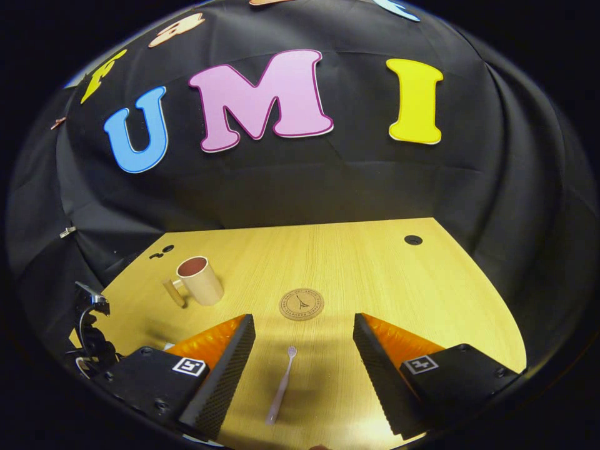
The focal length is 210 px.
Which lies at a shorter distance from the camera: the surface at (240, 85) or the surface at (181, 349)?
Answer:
the surface at (181, 349)
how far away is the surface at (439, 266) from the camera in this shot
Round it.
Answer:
about 16 inches
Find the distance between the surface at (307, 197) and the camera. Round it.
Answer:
about 24 inches
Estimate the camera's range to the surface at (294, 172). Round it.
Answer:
about 22 inches
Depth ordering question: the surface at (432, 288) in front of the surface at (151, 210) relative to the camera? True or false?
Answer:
true
